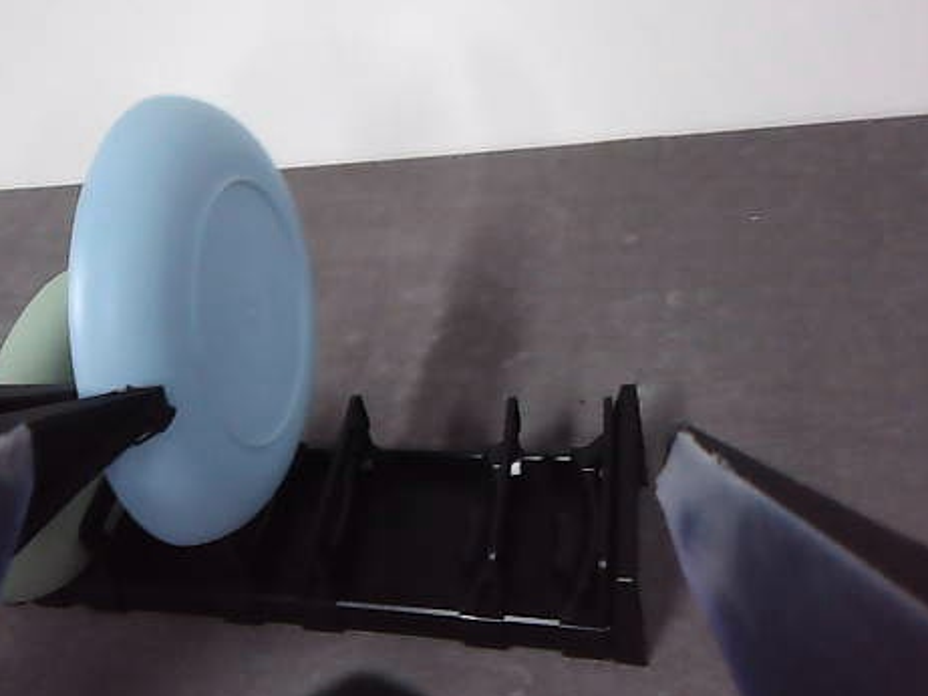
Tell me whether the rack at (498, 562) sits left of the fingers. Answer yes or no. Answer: no
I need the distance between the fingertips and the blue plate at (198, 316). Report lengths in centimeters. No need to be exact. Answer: 26 cm
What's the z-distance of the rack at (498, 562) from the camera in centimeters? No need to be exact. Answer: 47 cm
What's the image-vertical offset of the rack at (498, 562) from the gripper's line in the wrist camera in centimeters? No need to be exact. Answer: 24 cm down
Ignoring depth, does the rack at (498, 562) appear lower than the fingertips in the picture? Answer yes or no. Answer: yes
